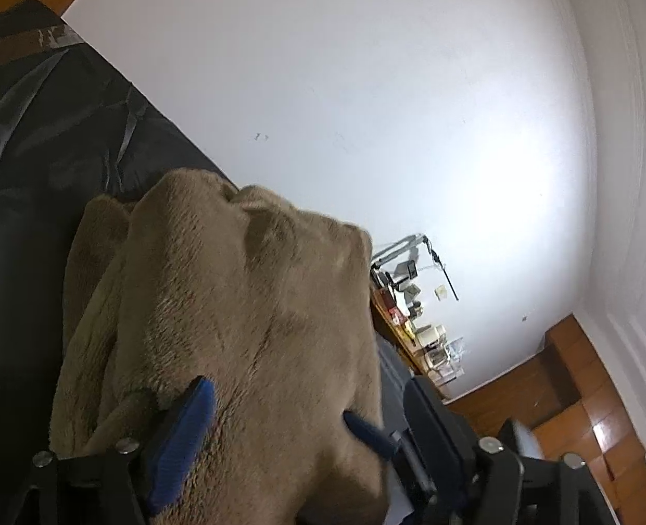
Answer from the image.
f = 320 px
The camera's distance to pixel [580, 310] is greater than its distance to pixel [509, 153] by 1.45 meters.
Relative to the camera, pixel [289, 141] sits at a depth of 1.50 meters.
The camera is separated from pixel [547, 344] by 3.42 meters.
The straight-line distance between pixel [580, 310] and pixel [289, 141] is 4.10 meters.
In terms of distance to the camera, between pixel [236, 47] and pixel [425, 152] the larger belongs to pixel [425, 152].
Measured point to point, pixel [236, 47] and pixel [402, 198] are 1.23 meters apart.
